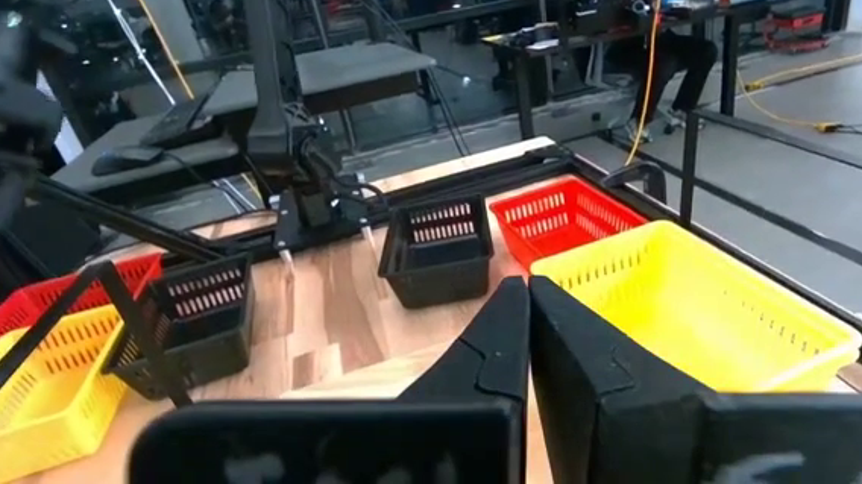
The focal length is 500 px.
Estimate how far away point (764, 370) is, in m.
0.30
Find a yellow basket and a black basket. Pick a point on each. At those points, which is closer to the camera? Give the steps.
Yellow basket: at (704, 311), depth ~ 34.5 cm
Black basket: at (437, 251), depth ~ 58.2 cm
Comparison: 34.5 < 58.2
Closer to the camera: yellow basket
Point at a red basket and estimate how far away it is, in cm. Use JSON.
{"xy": [559, 217], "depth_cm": 58.7}
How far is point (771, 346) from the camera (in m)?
0.29
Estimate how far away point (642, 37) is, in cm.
260.9
